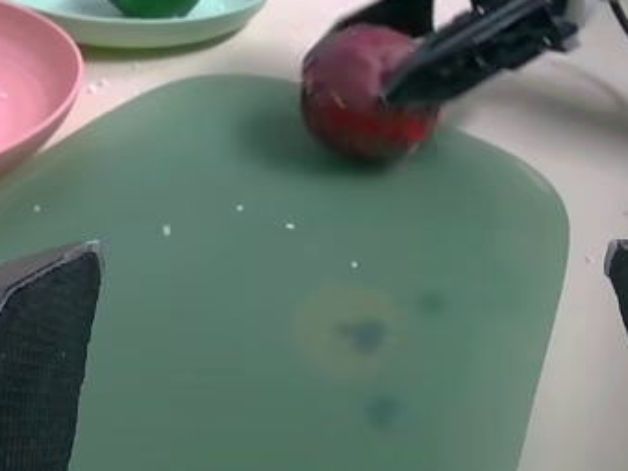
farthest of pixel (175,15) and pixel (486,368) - Pixel (175,15).
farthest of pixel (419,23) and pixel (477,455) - Pixel (419,23).
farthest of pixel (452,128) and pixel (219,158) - Pixel (452,128).
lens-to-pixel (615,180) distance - 13.9 inches.
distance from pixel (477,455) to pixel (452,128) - 7.6 inches.
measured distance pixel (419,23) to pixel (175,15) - 5.9 inches.
